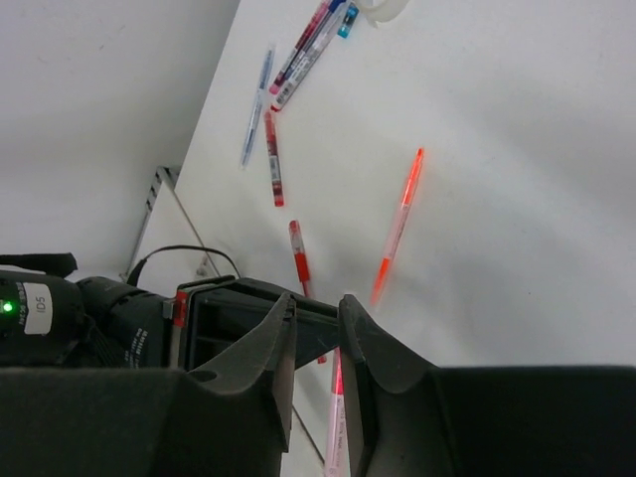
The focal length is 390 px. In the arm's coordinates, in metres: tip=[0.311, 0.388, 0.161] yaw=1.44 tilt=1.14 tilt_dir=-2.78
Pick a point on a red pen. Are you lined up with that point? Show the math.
Red pen: pixel (270, 126)
Spot straight below the gripper: (498, 287)
Offset right in the image ≈ -0.246 m
Offset up in the image ≈ 0.181 m
Image right, in the arm's axes = (cos(yaw), sin(yaw)) = (cos(1.44), sin(1.44)) = (0.130, 0.991)
Image up, in the arm's axes = (-sin(yaw), cos(yaw)) = (-0.991, 0.130)
Move = offset right × image right + offset up × image up = -0.246 × (0.130, 0.991) + 0.181 × (-0.991, 0.130) = (-0.211, -0.220) m
Goal = tip + move = (0.311, 0.388) + (-0.211, -0.220) = (0.100, 0.168) m
Distance to move = √((-0.211)² + (-0.220)²) = 0.305 m
Lined up (within 0.02 m)? 0.305 ≥ 0.02, so no
